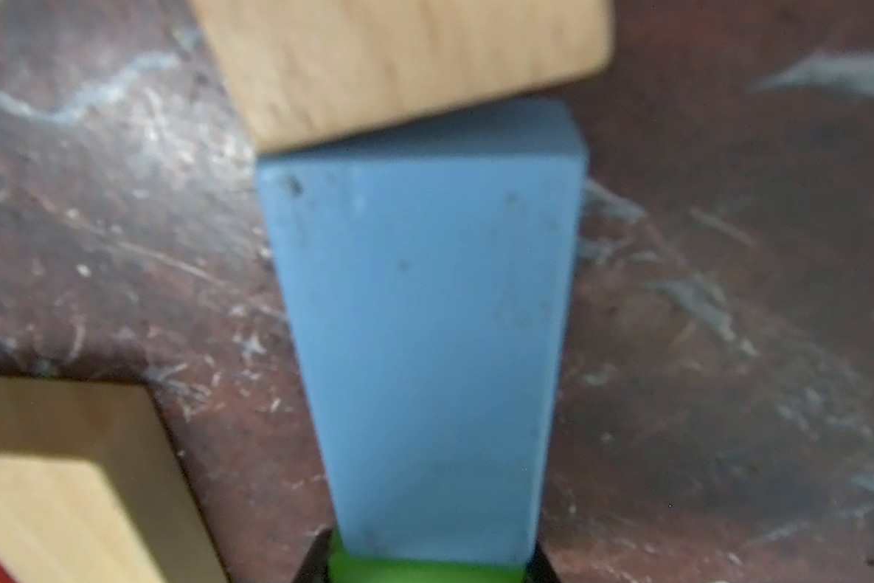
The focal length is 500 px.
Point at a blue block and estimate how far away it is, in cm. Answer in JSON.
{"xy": [420, 219], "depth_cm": 4.4}
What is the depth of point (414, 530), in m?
0.071
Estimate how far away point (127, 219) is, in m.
0.065
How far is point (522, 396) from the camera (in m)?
0.055
